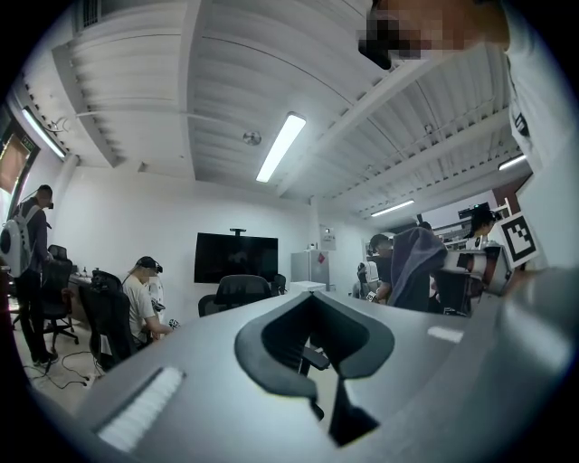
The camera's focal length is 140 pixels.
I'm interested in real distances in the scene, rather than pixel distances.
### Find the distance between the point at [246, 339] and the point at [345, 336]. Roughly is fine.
6 centimetres

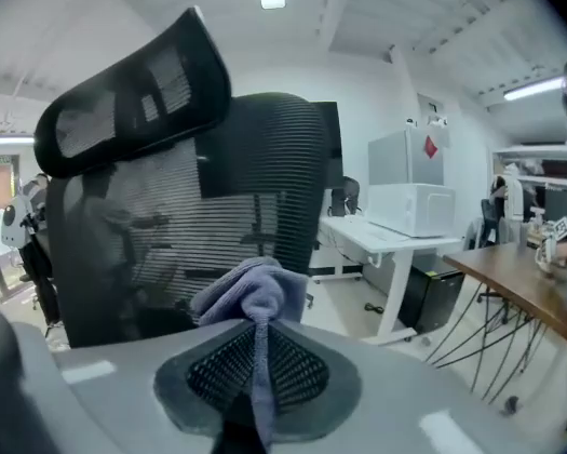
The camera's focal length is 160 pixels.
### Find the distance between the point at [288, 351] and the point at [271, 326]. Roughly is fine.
2 centimetres

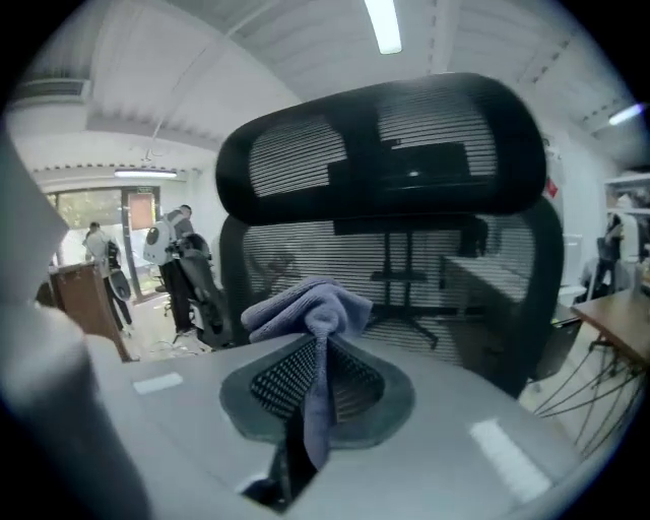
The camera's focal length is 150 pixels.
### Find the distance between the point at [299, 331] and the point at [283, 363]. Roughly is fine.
3 centimetres

